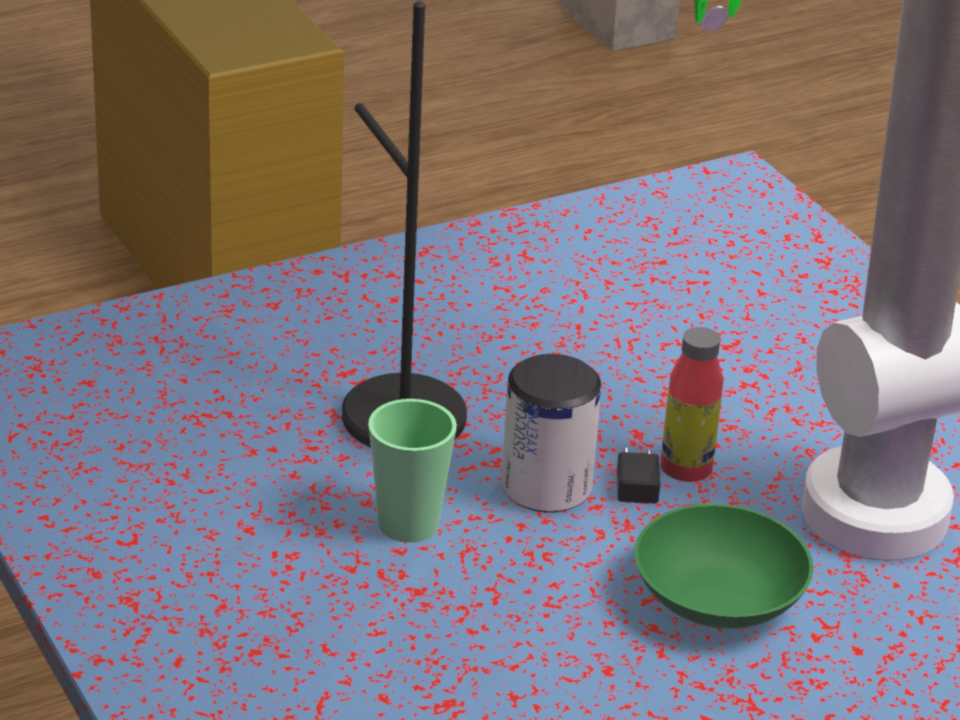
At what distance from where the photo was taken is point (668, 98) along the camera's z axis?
3986 mm

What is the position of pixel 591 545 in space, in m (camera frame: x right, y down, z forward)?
(0.088, 0.147, 1.918)

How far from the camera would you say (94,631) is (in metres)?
1.80

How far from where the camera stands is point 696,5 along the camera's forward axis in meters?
2.03

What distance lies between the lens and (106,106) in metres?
3.44

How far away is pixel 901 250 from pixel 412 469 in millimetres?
405

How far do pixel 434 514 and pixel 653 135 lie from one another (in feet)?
6.75

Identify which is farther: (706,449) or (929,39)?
(706,449)

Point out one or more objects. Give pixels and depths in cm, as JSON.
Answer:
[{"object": "coin", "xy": [714, 18], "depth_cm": 204.5}, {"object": "cup", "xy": [410, 466], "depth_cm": 185.8}]

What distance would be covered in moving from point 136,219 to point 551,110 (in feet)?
2.64

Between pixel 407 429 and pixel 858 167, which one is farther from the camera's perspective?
pixel 858 167

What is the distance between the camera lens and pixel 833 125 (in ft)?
12.91

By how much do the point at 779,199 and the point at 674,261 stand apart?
0.17 m

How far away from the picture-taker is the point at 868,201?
147.13 inches

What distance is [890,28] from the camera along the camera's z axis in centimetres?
424.1

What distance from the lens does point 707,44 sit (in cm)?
415.6

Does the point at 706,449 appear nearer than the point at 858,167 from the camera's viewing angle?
Yes

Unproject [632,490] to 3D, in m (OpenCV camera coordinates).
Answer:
(0.123, 0.105, 1.957)
